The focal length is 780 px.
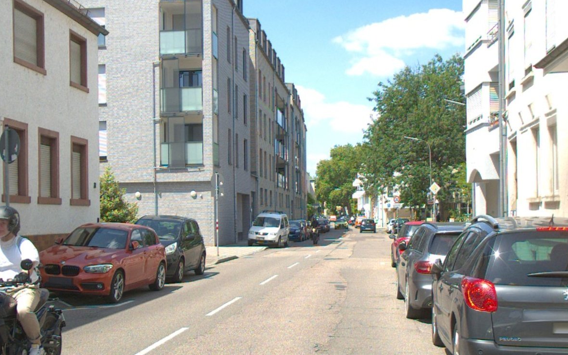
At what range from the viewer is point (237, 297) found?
48.5ft

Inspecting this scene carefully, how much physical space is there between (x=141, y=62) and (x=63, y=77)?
67.1ft

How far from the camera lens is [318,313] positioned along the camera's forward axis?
39.2 ft

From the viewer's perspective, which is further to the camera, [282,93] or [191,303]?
[282,93]

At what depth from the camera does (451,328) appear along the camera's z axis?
25.4ft

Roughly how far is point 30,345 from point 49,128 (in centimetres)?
1351

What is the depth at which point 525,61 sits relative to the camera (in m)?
22.3

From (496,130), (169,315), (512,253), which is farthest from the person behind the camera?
(496,130)

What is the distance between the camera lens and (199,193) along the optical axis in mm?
40666

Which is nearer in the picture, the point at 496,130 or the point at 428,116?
the point at 496,130

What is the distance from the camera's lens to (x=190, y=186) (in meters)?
40.7

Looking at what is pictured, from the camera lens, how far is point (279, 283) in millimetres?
17780

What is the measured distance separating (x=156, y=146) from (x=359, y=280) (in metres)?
23.9

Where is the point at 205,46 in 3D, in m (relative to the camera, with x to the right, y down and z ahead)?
(-4.08, -6.51, 40.70)

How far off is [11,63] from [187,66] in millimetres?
25196

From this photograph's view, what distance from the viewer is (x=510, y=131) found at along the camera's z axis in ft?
80.2

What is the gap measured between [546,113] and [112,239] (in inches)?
436

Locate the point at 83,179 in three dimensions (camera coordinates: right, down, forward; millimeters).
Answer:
(-5888, 68, 22585)

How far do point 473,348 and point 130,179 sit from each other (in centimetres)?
3582

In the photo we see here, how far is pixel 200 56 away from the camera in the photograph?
41.1m

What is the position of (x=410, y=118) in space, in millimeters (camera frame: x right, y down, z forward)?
(12610, -5532, 78305)

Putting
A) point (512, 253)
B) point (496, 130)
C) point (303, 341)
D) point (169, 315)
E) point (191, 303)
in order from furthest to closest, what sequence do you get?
point (496, 130)
point (191, 303)
point (169, 315)
point (303, 341)
point (512, 253)

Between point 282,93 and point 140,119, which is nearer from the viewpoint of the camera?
point 140,119
